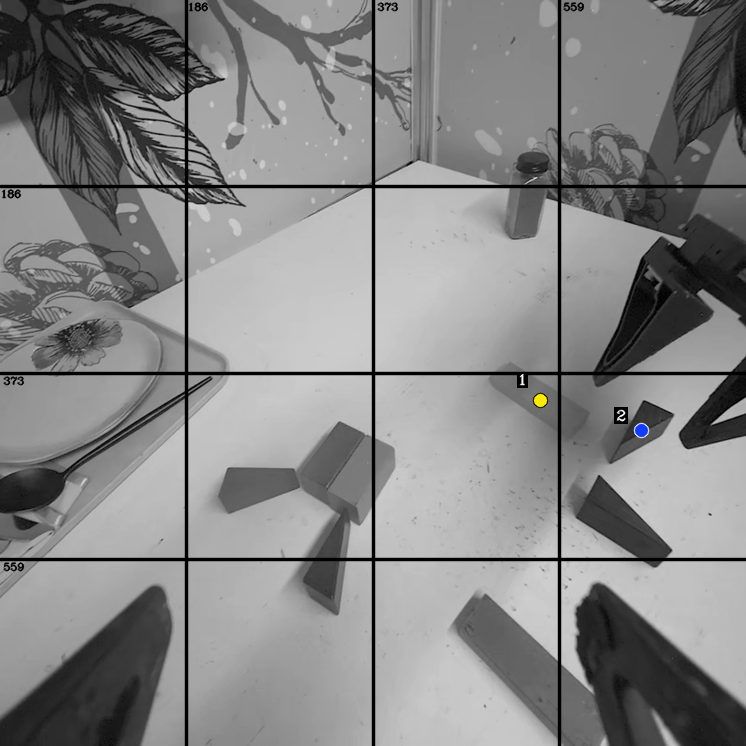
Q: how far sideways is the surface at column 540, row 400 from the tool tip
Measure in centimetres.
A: 16.4 centimeters to the right
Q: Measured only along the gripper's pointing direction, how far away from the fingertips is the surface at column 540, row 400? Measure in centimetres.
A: 28.8 centimeters
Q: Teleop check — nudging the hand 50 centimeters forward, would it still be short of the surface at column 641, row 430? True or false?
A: false
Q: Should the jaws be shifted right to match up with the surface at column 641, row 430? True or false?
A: true
